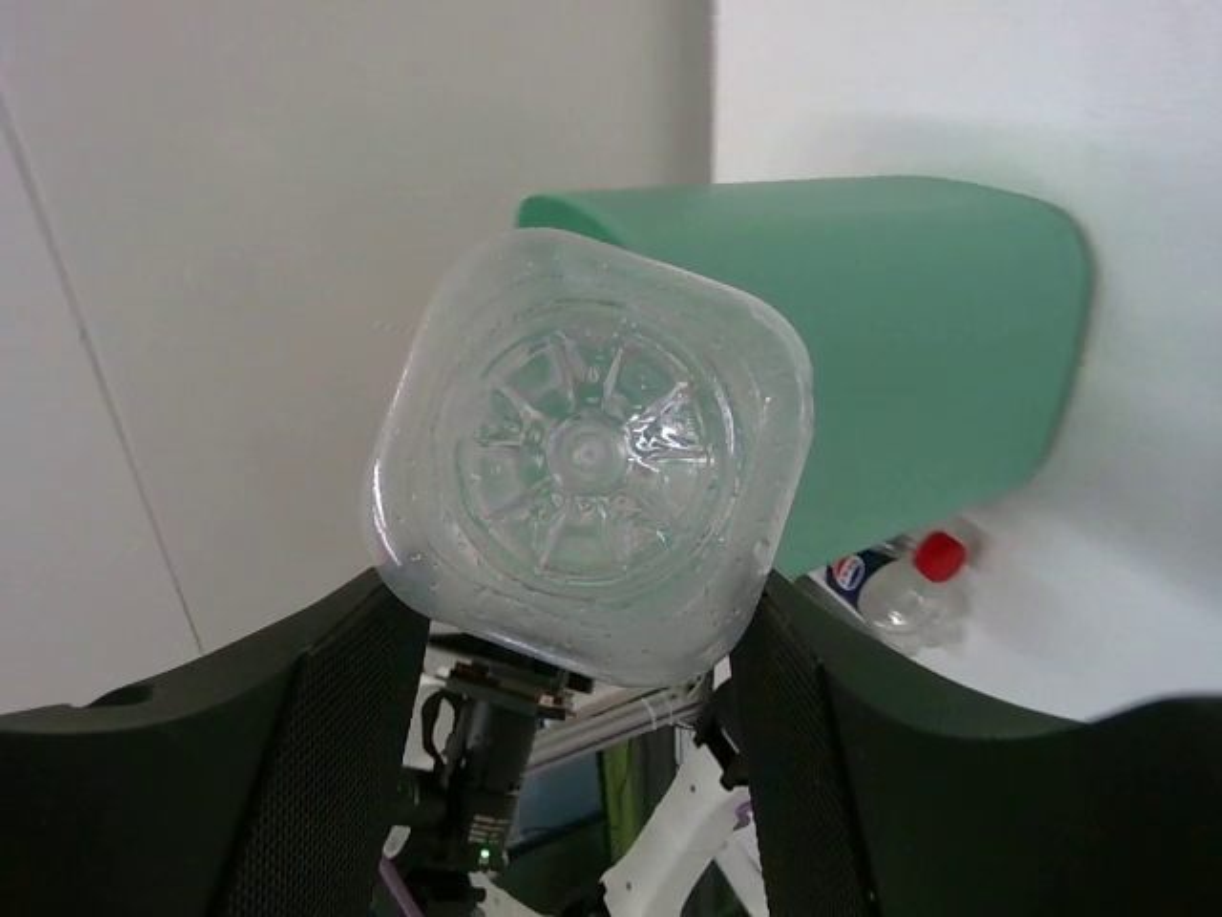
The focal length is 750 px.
Comparing the red cap and the mint-green bin, the smaller distance from the camera belongs to the mint-green bin.
